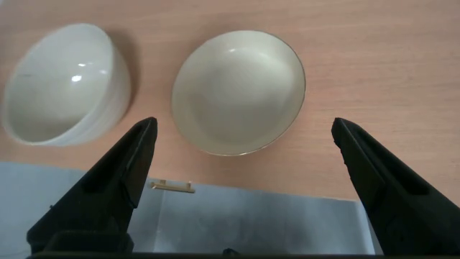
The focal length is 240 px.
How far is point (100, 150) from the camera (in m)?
0.343
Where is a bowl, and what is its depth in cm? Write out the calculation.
Location: (238, 88)
Endpoints: (172, 93), (305, 93)
Span in pixels = 305 - 172 = 133 px
Physical span ≈ 15.3 cm
Depth = focal length * physical span / span in pixels = 240 * 15.3 / 133 = 27.6 cm
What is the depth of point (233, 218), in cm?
99.6
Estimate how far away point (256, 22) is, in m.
0.321
